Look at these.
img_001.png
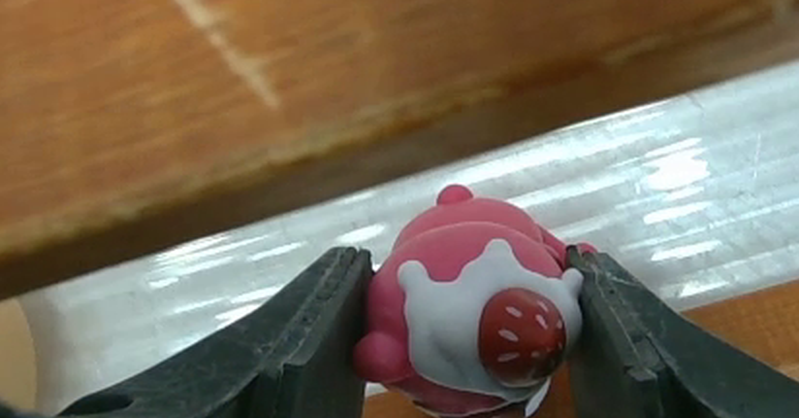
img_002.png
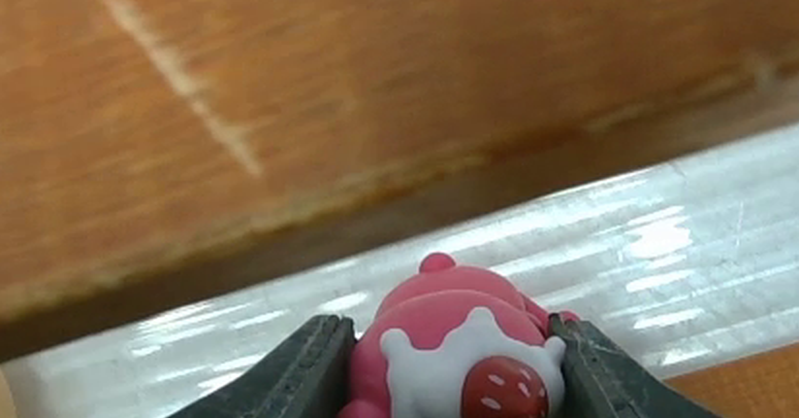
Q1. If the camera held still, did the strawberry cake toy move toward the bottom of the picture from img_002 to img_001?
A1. No.

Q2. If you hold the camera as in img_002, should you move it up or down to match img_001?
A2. Down.

